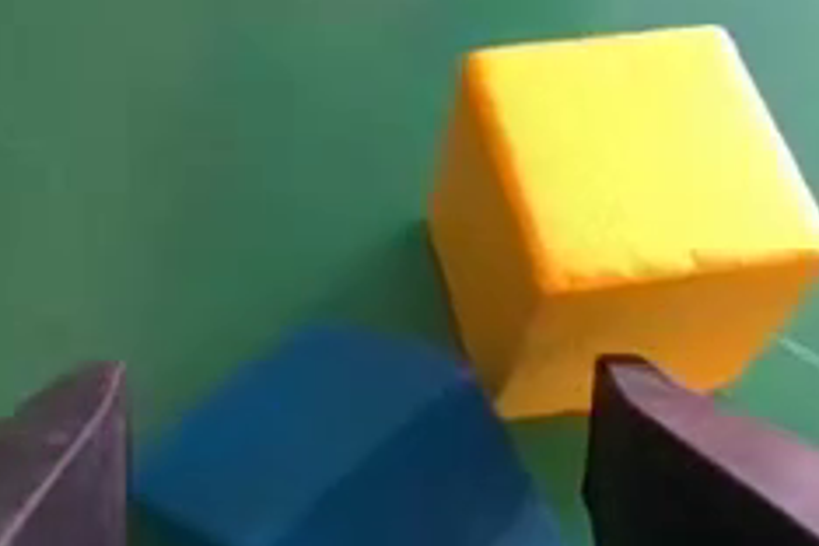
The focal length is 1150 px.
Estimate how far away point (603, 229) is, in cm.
10.4
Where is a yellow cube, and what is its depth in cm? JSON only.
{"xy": [631, 201], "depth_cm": 10.6}
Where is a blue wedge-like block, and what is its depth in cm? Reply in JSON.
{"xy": [344, 523], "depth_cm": 10.1}
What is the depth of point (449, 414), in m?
0.107
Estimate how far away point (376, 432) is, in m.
0.105
